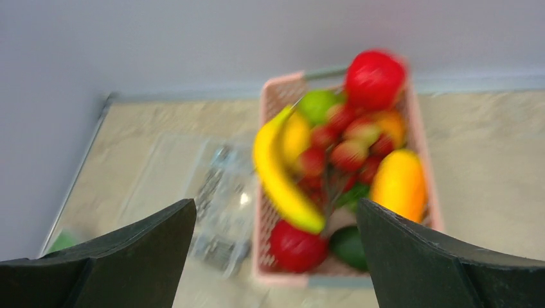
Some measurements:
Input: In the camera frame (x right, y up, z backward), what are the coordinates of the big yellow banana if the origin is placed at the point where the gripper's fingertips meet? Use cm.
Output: [2.3, -3.2, -17.6]
